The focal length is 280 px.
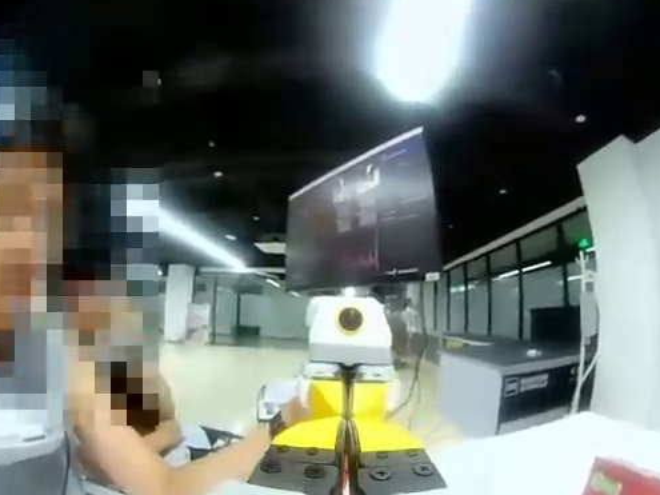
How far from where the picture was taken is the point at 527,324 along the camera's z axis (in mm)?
3212

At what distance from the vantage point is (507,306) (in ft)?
12.182

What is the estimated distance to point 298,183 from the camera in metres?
3.006

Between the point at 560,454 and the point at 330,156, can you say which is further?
the point at 330,156

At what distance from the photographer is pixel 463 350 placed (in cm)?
243.9

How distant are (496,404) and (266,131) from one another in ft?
9.364

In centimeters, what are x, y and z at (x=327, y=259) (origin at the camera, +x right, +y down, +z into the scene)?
(-0.7, 3.3, 76.5)

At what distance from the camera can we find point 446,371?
2.395 meters

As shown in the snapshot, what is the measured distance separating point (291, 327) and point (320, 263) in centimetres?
418.1

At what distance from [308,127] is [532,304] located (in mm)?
3610

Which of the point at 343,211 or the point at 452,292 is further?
the point at 452,292

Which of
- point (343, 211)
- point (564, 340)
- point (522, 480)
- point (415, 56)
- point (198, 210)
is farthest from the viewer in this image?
point (198, 210)

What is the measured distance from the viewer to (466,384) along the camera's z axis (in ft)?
6.618

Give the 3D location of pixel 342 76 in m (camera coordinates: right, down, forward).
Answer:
(0.062, -1.171, 1.662)

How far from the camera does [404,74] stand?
141.4 centimetres

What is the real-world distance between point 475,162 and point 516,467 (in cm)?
254.2

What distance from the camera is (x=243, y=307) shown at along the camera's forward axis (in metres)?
4.791

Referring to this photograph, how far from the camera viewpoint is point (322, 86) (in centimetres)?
175.8

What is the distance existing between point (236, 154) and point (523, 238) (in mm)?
3904

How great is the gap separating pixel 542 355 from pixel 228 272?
4838mm

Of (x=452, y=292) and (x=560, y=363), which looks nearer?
(x=560, y=363)

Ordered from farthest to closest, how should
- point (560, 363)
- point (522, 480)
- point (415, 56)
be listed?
1. point (560, 363)
2. point (415, 56)
3. point (522, 480)

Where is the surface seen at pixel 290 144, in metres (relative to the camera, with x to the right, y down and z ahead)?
(-0.363, -0.929, 2.403)
